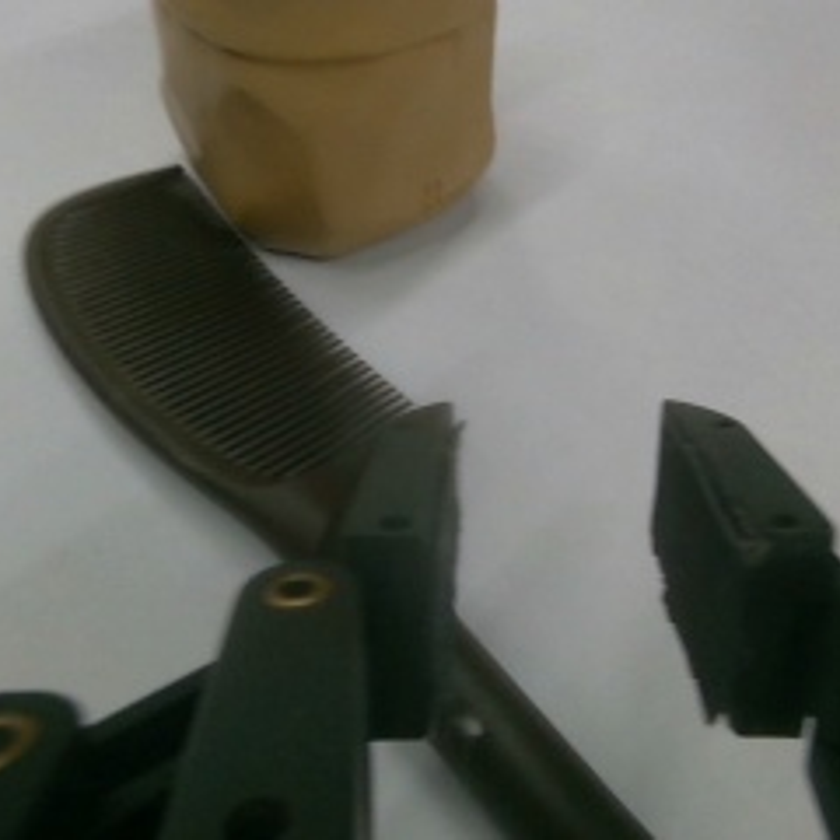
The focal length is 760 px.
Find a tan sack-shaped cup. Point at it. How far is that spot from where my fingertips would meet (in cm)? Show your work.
Where the fingertips would meet: pixel (553, 463), depth: about 11.2 cm
Tan sack-shaped cup: pixel (327, 92), depth: about 15.4 cm
Forward = object depth - fingertip depth = 15.4 - 11.2 = 4.2 cm
Right of the fingertips: about -4.2 cm
Down from the fingertips: about -7.3 cm
Total distance = sqrt(forward^2 + right^2 + down^2) = sqrt(4.2^2 + (-4.2)^2 + (-7.3)^2) = 9.4 cm
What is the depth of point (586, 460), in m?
0.181
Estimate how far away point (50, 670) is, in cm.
13.6
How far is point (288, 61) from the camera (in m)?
0.146
